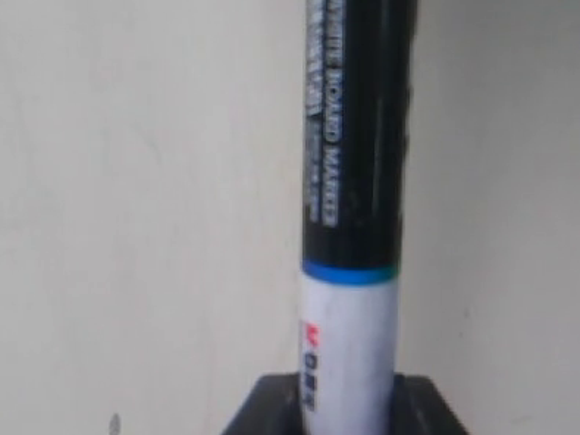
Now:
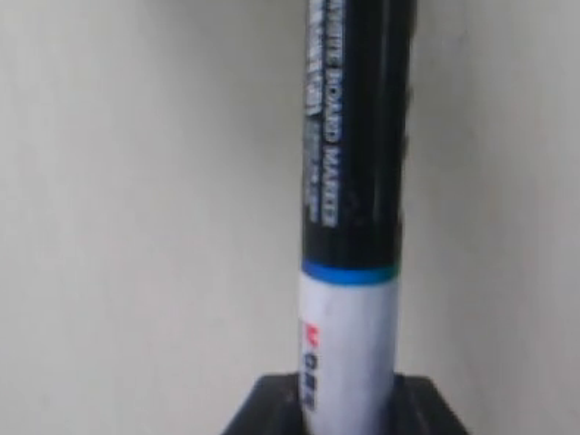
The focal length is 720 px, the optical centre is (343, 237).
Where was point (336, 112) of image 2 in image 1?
moved
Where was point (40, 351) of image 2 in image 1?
out of view
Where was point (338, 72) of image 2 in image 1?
moved
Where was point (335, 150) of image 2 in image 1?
moved
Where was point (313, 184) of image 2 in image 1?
moved
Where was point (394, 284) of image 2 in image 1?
moved
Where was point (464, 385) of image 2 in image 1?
out of view
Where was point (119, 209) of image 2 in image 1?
out of view
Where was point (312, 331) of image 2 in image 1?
moved
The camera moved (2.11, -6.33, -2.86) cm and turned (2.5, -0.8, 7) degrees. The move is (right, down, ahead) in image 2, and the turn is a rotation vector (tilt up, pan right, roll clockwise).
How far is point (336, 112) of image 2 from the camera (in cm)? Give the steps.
In image 1: it moved, so can't triangulate
Depth ≈ 8.8 cm
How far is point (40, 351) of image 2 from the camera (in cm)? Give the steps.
In image 1: out of view, so can't triangulate
Depth ≈ 16.3 cm
